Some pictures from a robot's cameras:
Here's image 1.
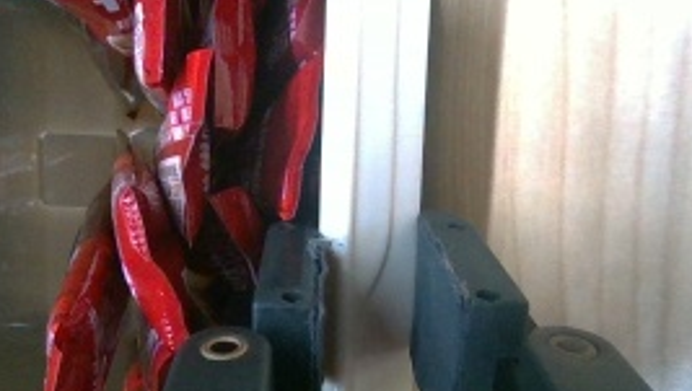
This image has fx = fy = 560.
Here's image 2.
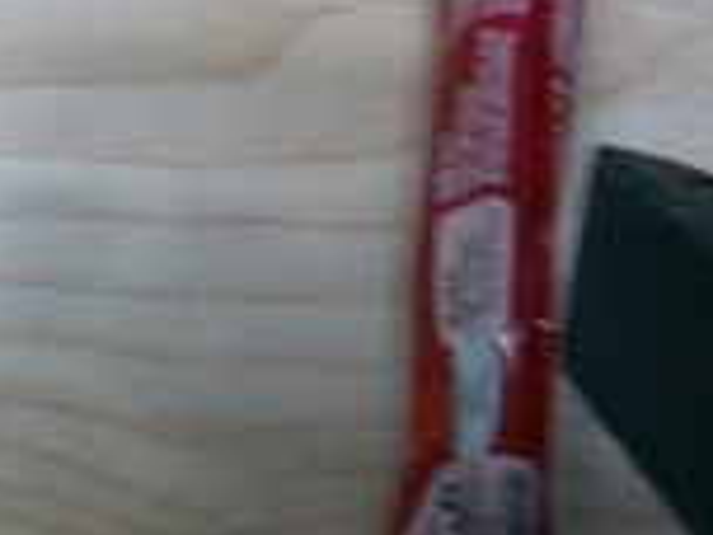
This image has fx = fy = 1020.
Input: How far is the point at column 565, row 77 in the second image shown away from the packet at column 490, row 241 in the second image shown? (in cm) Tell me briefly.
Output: Roughly 2.6 cm.
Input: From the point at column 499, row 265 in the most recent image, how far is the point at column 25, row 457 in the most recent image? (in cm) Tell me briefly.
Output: Roughly 6.5 cm in a straight line.
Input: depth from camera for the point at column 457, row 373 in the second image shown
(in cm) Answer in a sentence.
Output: The point at column 457, row 373 in the second image shown sits about 12.8 cm away.
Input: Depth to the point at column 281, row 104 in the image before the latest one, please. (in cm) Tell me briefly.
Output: Somewhere near 10.2 cm.
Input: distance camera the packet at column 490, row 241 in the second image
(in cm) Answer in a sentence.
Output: That's 13.1 cm.
